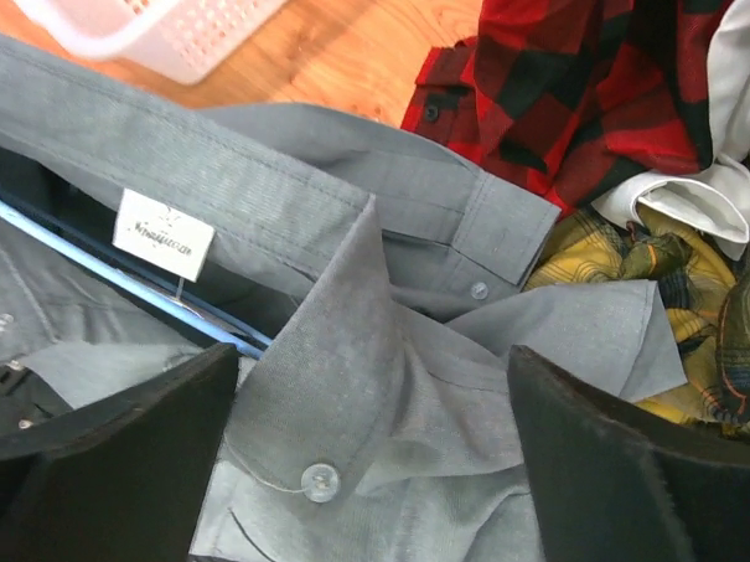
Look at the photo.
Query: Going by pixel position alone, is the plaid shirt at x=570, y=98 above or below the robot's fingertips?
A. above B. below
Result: A.
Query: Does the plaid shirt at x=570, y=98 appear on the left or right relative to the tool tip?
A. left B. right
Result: B.
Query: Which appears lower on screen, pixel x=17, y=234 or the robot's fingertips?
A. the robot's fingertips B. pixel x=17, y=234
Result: A.
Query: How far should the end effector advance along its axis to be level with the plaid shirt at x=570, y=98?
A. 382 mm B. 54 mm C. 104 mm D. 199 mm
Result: D.
